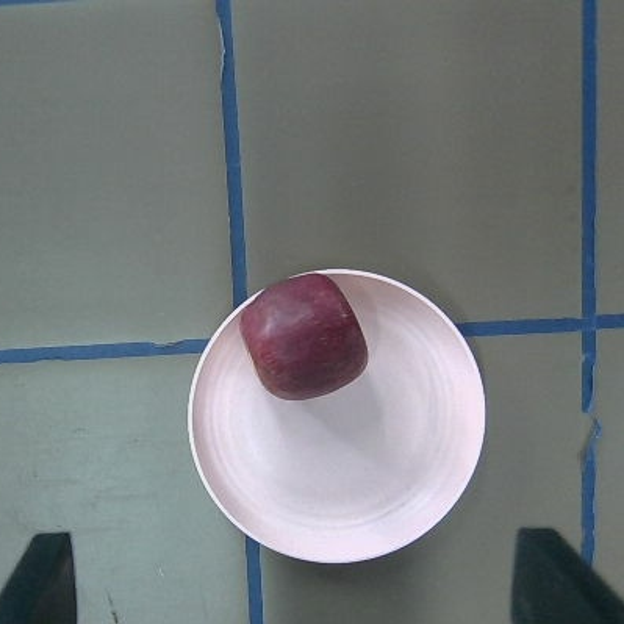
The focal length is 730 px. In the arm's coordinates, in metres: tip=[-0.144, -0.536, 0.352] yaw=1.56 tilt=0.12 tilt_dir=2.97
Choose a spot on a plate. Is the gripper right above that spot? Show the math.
Plate: pixel (337, 477)
Where the gripper would land: (259, 387)
Gap right in the picture ≈ 0.054 m
Gap up in the picture ≈ -0.065 m
Picture right, in the arm's axes = (cos(yaw), sin(yaw)) = (cos(1.56), sin(1.56)) = (0.011, 1.000)
Picture up, in the arm's axes = (-sin(yaw), cos(yaw)) = (-1.000, 0.011)
Move = gap right × picture right + gap up × picture up = 0.054 × (0.011, 1.000) + (-0.065) × (-1.000, 0.011) = (0.066, 0.053) m
New position = tip + move = (-0.144, -0.536) + (0.066, 0.053) = (-0.078, -0.483) m
Distance to move = √(0.066² + 0.053²) = 0.085 m
Lined up (within 0.02 m)? 0.085 ≥ 0.02, so no
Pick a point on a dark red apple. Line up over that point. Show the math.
Dark red apple: pixel (301, 332)
Where the gripper would land: (259, 387)
Gap right in the picture ≈ 0.024 m
Gap up in the picture ≈ 0.039 m
Picture right, in the arm's axes = (cos(yaw), sin(yaw)) = (cos(1.56), sin(1.56)) = (0.011, 1.000)
Picture up, in the arm's axes = (-sin(yaw), cos(yaw)) = (-1.000, 0.011)
Move = gap right × picture right + gap up × picture up = 0.024 × (0.011, 1.000) + 0.039 × (-1.000, 0.011) = (-0.039, 0.024) m
New position = tip + move = (-0.144, -0.536) + (-0.039, 0.024) = (-0.183, -0.512) m
Distance to move = √((-0.039)² + 0.024²) = 0.046 m
Lined up before the move (within 0.02 m)? 0.046 ≥ 0.02, so no
